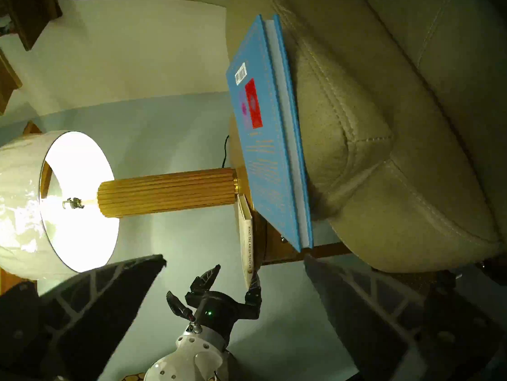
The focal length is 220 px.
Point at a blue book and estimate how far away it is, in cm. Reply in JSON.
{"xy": [259, 71], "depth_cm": 18.8}
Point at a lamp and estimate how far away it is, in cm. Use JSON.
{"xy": [51, 203], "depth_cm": 65.5}
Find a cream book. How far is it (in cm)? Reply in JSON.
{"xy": [247, 226], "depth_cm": 45.5}
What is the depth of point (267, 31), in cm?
16.0
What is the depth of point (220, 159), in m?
1.16
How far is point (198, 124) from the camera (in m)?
1.24
